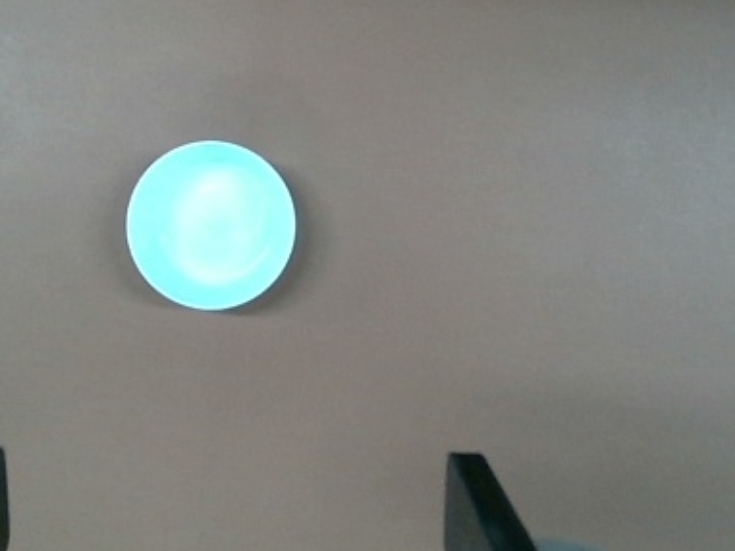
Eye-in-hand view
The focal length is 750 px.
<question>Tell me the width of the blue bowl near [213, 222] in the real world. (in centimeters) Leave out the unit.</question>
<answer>12.4</answer>
